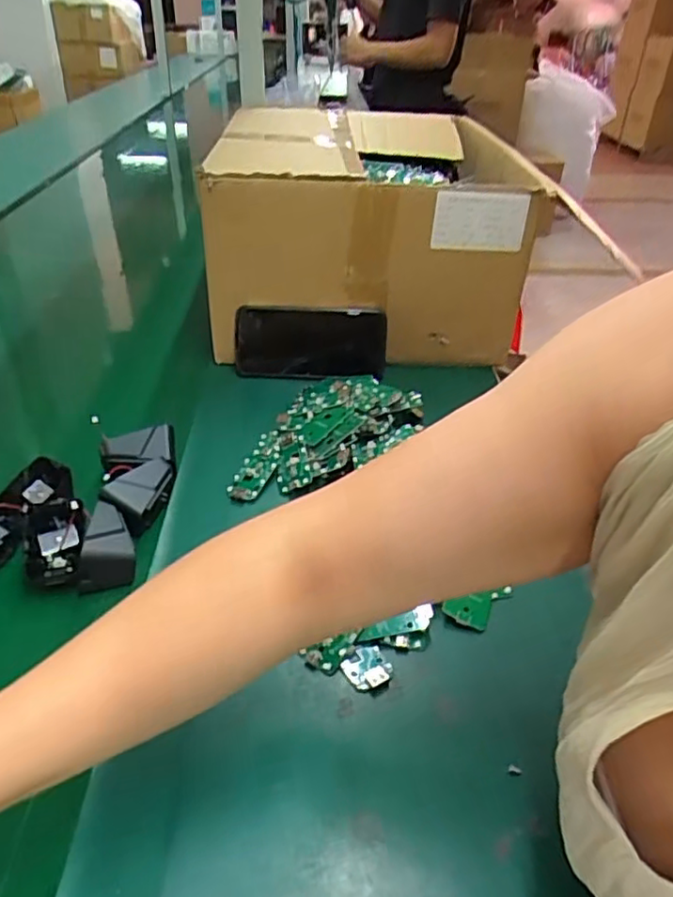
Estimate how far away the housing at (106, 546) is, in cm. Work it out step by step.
Opposite edges: (104, 501), (90, 593)
True size ≈ 7.2 cm
Apparent size = √((104 − 90)² + (593 − 501)²) = 93 px
Focal length ≈ 640 px
Depth = focal length × true size ÷ apparent size = 640 × 7.2 ÷ 93 = 49.5 cm
